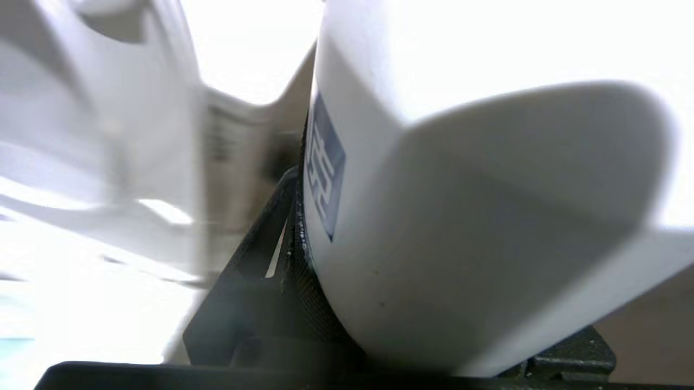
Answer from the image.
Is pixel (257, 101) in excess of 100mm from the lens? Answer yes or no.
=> yes
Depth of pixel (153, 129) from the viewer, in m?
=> 0.263
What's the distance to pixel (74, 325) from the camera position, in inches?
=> 16.4
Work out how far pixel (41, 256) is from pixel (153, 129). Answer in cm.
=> 31.8
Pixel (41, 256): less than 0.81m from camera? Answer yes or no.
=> yes
